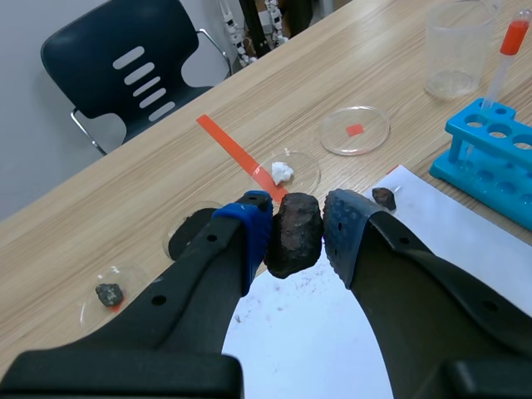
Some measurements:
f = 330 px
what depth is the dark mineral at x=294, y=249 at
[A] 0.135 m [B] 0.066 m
[A]
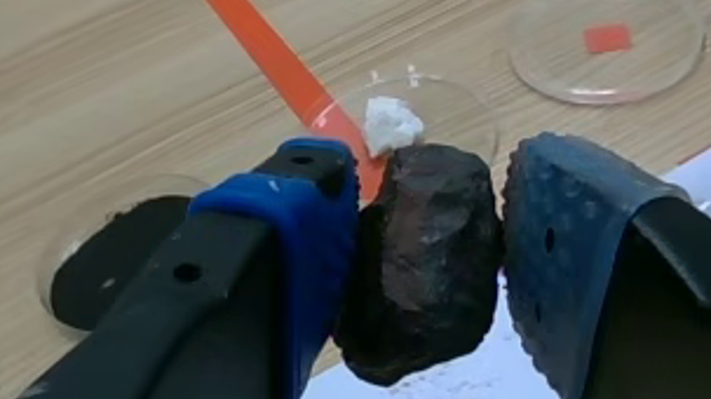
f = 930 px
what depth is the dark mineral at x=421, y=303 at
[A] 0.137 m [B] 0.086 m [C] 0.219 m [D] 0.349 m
[A]
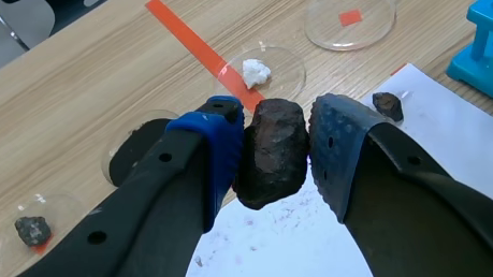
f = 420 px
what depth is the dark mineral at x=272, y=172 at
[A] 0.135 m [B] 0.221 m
[A]
